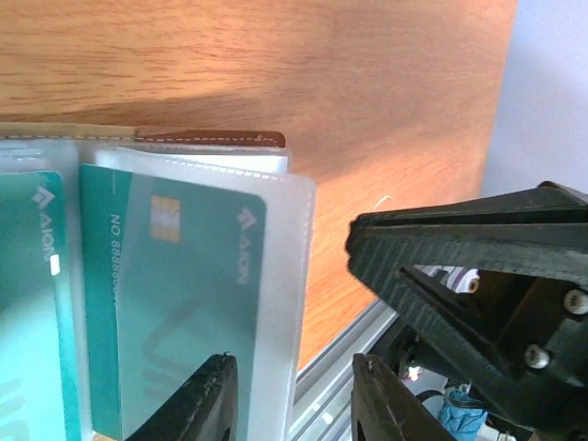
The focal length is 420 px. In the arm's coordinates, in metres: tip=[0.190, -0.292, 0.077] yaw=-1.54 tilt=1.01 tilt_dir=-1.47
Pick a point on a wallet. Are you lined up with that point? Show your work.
Wallet: pixel (125, 254)
Spot straight below the gripper: (272, 367)
Offset right in the picture ≈ -0.007 m
Offset up in the picture ≈ 0.022 m
Picture right, in the arm's axes = (cos(yaw), sin(yaw)) = (cos(-1.54), sin(-1.54)) = (0.031, -1.000)
Picture up, in the arm's axes = (-sin(yaw), cos(yaw)) = (1.000, 0.031)
Move = offset right × picture right + offset up × picture up = -0.007 × (0.031, -1.000) + 0.022 × (1.000, 0.031) = (0.022, 0.008) m
New position = tip + move = (0.190, -0.292) + (0.022, 0.008) = (0.212, -0.284) m
Length of the move = √(0.022² + 0.008²) = 0.023 m
Lined up (within 0.02 m)? 0.023 ≥ 0.02, so no
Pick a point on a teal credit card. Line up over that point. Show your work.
Teal credit card: pixel (172, 247)
Spot straight below the gripper: (272, 367)
Offset right in the picture ≈ -0.003 m
Offset up in the picture ≈ 0.026 m
Picture right, in the arm's axes = (cos(yaw), sin(yaw)) = (cos(-1.54), sin(-1.54)) = (0.031, -1.000)
Picture up, in the arm's axes = (-sin(yaw), cos(yaw)) = (1.000, 0.031)
Move = offset right × picture right + offset up × picture up = -0.003 × (0.031, -1.000) + 0.026 × (1.000, 0.031) = (0.026, 0.004) m
New position = tip + move = (0.190, -0.292) + (0.026, 0.004) = (0.216, -0.288) m
Length of the move = √(0.026² + 0.004²) = 0.026 m
Already lined up (within 0.02 m)? 0.026 ≥ 0.02, so no
